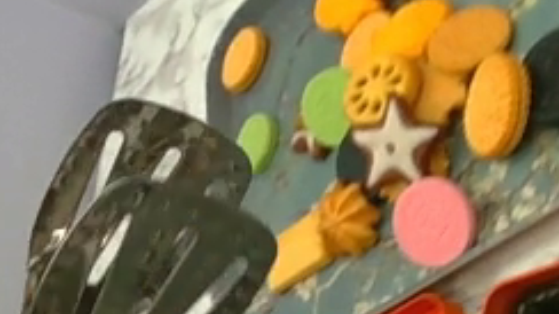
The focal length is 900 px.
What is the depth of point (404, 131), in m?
0.447
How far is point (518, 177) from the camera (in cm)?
41.9
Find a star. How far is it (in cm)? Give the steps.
Location: (397, 140)
Opposite edges: (387, 106), (408, 181)
Span in pixels = √((408 − 387)² + (181 − 106)²) = 78 px
True span ≈ 3.9 cm
Distance = focal length × true span ÷ span in pixels = 900 × 3.9 ÷ 78 = 45.0 cm
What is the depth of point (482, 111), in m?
0.424
